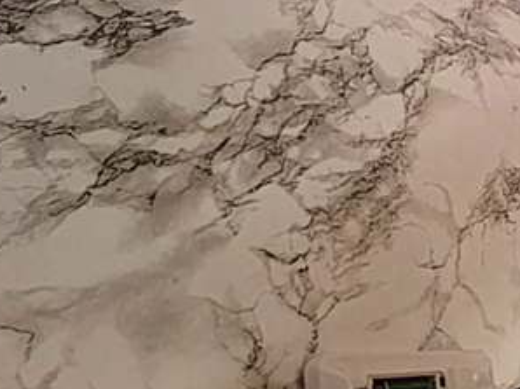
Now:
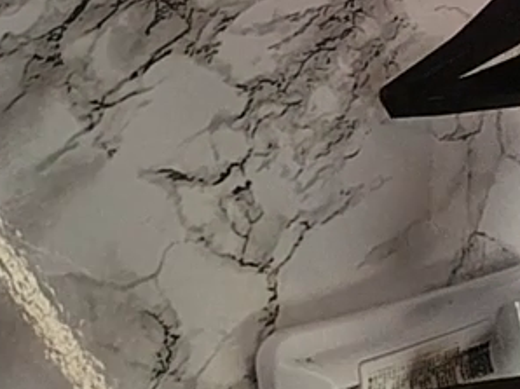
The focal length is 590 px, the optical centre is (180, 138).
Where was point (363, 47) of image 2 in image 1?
[378, 201]
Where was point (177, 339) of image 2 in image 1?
[260, 349]
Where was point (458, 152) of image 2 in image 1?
[429, 276]
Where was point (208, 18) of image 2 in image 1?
[293, 165]
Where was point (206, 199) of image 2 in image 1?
[284, 272]
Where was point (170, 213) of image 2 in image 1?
[263, 275]
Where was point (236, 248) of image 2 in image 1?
[297, 303]
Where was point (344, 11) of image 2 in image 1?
[370, 176]
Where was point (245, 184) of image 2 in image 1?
[305, 267]
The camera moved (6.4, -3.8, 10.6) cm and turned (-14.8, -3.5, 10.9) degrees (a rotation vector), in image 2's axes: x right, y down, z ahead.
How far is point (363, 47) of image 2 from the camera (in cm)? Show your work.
In image 1: (378, 201)
Lens distortion: too large to triangulate
Depth: about 21.2 cm
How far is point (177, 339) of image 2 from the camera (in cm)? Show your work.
In image 1: (260, 349)
Lens distortion: too large to triangulate
Depth: about 15.8 cm
